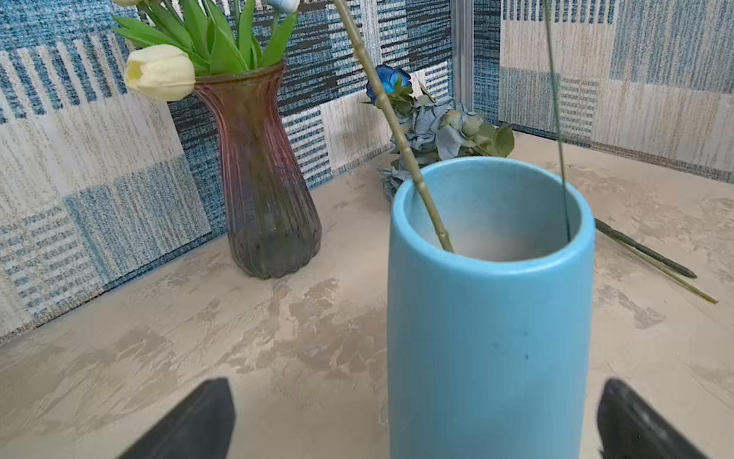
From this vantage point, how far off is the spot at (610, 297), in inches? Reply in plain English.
From the lens, the spot at (610, 297) is about 14.8 in away.
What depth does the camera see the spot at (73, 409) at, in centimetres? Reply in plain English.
The spot at (73, 409) appears at a camera distance of 37.8 cm.
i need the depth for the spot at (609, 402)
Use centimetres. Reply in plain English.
From the lens, the spot at (609, 402) is about 9.3 cm away.
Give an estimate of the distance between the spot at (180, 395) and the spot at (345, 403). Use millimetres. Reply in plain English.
Taking depth into account, the spot at (180, 395) and the spot at (345, 403) are 142 mm apart.
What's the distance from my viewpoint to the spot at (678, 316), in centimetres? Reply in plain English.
Seen from the camera, the spot at (678, 316) lies at a depth of 34.8 cm.
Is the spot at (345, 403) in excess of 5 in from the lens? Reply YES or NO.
YES.
